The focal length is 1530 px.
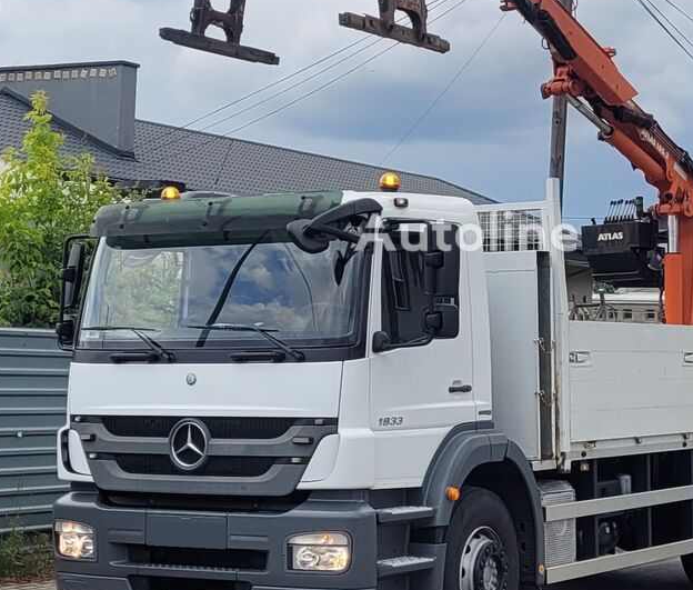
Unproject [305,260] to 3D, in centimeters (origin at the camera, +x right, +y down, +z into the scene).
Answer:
(-23, -19, 860)

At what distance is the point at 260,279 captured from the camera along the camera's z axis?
8692 millimetres

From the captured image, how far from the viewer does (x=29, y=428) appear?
1260 centimetres

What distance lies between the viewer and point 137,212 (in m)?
9.28

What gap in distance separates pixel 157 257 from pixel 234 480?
1.49m

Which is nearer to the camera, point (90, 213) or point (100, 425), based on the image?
point (100, 425)

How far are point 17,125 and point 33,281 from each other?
55.6 ft

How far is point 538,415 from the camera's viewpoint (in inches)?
377

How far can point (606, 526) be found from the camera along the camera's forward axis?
1045 centimetres

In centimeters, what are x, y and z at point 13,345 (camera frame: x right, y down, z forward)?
(-267, 40, 1256)

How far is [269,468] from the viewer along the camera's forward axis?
8.40 meters

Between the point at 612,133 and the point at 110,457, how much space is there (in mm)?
8056

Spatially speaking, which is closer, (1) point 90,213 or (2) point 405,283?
(2) point 405,283

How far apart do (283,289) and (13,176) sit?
6.35 metres

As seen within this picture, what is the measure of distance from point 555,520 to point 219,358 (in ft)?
8.33

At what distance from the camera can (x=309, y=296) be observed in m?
8.53

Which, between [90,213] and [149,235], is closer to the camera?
[149,235]

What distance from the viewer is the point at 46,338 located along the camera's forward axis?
12.8 meters

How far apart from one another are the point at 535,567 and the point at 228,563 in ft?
6.57

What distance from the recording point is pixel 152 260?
9138 millimetres

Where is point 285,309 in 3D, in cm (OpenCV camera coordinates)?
(-33, 8, 856)
